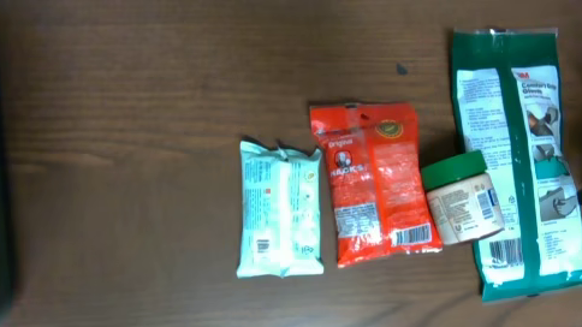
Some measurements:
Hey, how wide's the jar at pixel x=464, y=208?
Side to side, the width of the jar at pixel x=464, y=208 is about 6.1 cm.
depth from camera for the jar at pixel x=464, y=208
Looking through the camera, the jar at pixel x=464, y=208 is about 37.3 cm away.
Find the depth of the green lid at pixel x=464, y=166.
The green lid at pixel x=464, y=166 has a depth from the camera of 37.4 cm.
